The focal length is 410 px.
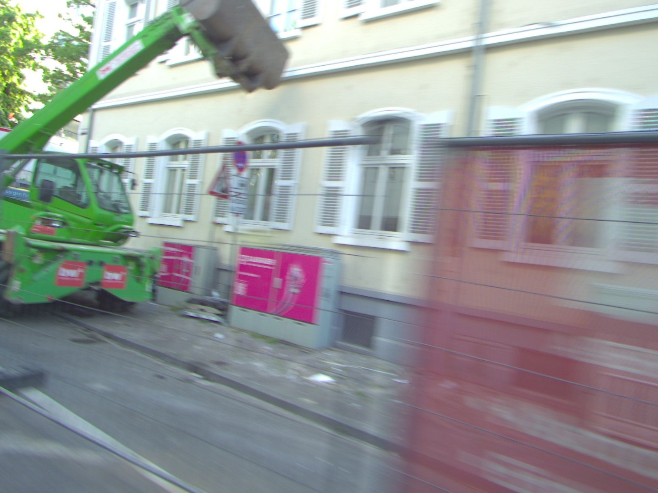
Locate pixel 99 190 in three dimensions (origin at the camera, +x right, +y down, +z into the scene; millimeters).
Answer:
(-4418, -1038, 8019)

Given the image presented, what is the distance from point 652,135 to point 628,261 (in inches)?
13.6

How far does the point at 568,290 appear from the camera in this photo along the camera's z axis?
125 centimetres

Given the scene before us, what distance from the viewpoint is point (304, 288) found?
6.75m

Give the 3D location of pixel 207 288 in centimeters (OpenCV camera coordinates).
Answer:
(-254, 85, 855)

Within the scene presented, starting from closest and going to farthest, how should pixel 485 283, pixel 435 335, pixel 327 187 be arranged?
pixel 485 283 < pixel 435 335 < pixel 327 187

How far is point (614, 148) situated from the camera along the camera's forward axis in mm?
1134

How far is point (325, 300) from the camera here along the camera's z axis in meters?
6.66

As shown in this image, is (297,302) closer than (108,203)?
Yes

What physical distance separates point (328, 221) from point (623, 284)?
20.6 feet

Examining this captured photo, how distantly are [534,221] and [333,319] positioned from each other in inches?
222

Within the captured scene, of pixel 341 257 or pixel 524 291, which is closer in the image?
pixel 524 291

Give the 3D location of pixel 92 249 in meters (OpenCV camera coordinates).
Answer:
(-4.53, 0.05, 7.97)

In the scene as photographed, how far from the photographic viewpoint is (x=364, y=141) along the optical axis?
67.3 inches

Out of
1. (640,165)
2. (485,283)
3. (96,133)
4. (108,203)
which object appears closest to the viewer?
(640,165)

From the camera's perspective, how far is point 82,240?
783 centimetres

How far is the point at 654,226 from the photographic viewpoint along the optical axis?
1.21 meters

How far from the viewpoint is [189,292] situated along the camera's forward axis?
866cm

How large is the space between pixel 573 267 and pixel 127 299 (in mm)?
7388

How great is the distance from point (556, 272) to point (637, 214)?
323 mm

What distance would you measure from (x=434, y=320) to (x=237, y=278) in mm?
3706

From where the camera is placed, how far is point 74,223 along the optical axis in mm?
7923

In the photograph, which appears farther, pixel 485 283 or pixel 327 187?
pixel 327 187
